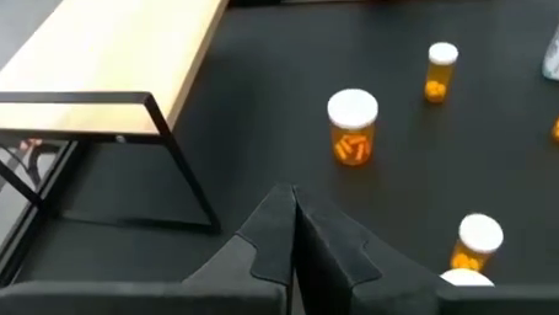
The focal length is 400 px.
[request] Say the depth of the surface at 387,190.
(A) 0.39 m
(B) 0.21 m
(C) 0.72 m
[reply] (A) 0.39 m
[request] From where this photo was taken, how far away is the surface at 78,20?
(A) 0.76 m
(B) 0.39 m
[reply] (B) 0.39 m
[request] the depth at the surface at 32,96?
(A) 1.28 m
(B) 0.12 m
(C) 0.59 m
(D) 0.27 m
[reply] (D) 0.27 m
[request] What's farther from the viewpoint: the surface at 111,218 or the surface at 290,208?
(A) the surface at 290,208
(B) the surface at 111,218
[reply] (B) the surface at 111,218
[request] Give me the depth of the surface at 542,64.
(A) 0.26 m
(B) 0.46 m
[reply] (B) 0.46 m
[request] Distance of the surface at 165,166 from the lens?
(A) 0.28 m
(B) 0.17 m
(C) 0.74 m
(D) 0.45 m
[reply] (D) 0.45 m
